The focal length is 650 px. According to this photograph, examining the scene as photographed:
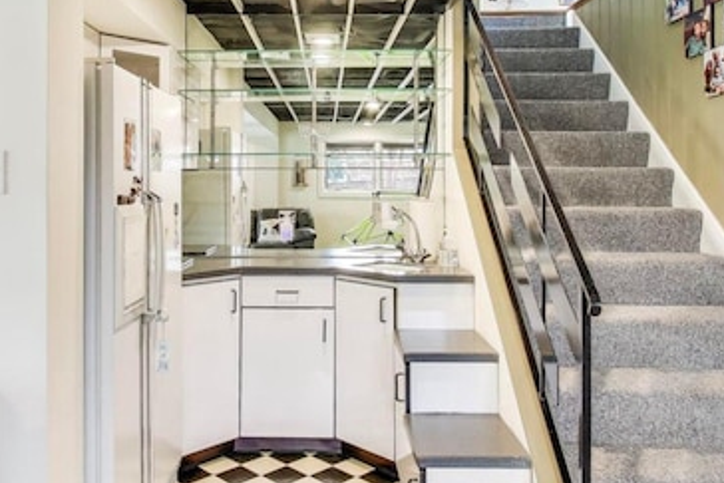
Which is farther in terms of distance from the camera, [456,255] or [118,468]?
[456,255]

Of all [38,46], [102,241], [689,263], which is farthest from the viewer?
[689,263]

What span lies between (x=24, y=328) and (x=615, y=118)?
3202 mm

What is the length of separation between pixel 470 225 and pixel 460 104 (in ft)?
2.33

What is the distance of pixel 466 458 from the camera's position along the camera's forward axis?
209cm

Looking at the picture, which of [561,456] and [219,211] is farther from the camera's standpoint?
[219,211]

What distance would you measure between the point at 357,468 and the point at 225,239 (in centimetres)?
162

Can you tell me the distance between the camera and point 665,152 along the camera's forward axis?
11.0 feet

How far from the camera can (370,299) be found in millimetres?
3081

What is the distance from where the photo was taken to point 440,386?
2.54 meters

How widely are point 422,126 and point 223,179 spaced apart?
1272 mm

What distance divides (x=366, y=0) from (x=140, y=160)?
1.83m

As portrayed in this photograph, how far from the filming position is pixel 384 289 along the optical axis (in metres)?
3.02

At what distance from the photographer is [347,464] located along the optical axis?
3.23 meters

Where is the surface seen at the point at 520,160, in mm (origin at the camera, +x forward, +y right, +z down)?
(2939, 696, -363)

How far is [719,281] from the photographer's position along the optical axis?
2.83 meters

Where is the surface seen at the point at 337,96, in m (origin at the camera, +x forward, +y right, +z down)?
(4.07, -0.17, -0.91)

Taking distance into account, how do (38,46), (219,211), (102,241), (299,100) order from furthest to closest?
1. (299,100)
2. (219,211)
3. (102,241)
4. (38,46)

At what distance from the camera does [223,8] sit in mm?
3699

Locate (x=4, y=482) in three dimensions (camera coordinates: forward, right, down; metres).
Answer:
(1.70, -0.98, 0.66)

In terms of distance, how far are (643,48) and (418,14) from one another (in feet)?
4.02

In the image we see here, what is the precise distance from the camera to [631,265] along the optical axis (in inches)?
112

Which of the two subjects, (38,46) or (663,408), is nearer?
(38,46)
